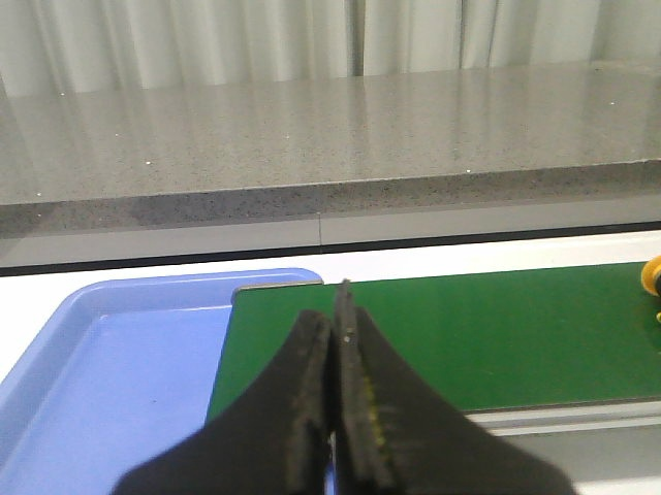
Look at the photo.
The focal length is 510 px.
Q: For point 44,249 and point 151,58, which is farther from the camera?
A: point 151,58
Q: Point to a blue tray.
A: 94,371
